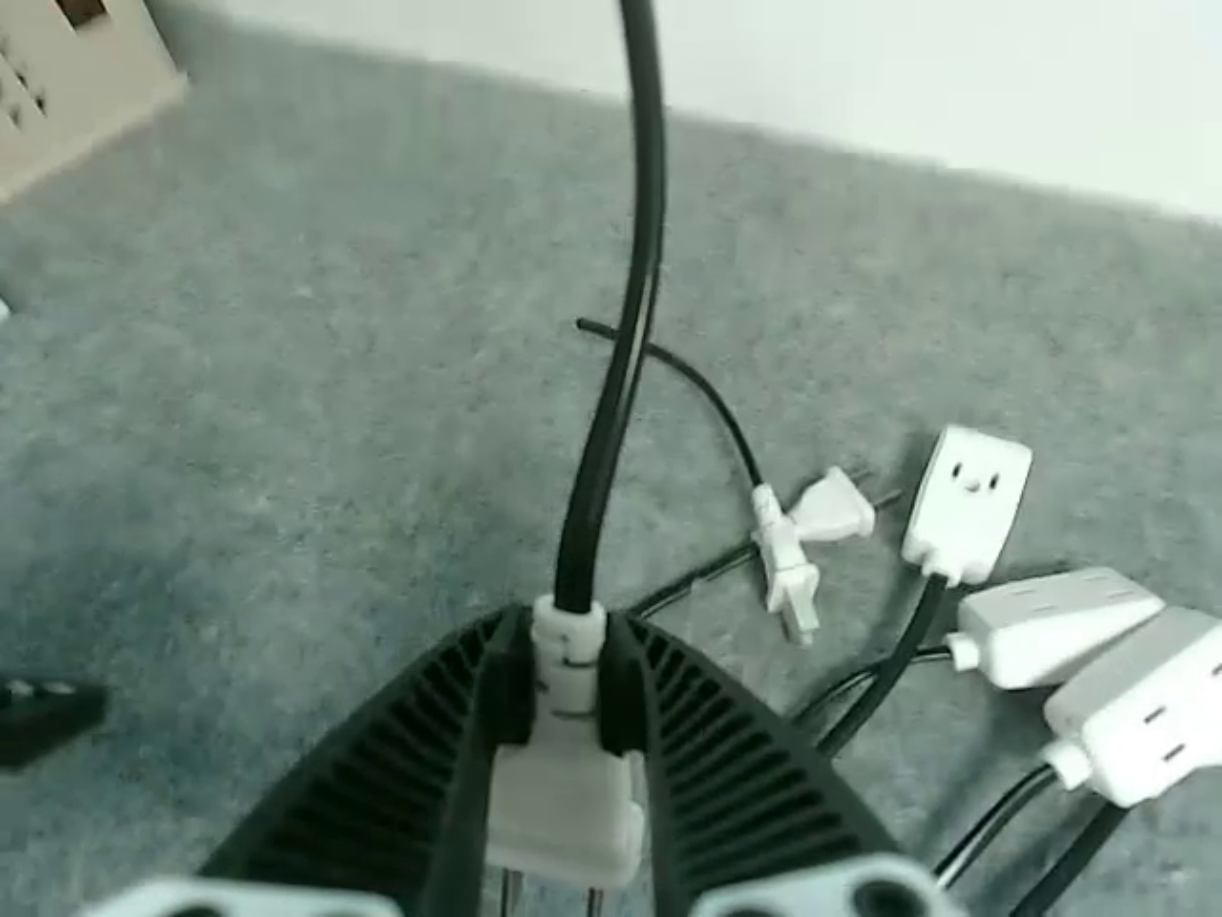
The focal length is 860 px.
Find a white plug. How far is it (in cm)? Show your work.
Location: (1028, 631)
Opposite edges: (949, 648), (1159, 610)
Size in the image = sqrt((1159 - 949)^2 + (648 - 610)^2) = 213 px
Actual size: about 6.0 cm
Distance from the camera = focal length * actual size / size in the image = 860 * 6.0 / 213 = 24.2 cm
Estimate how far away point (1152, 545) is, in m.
0.283
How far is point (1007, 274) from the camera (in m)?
0.368
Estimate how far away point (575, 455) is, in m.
0.324
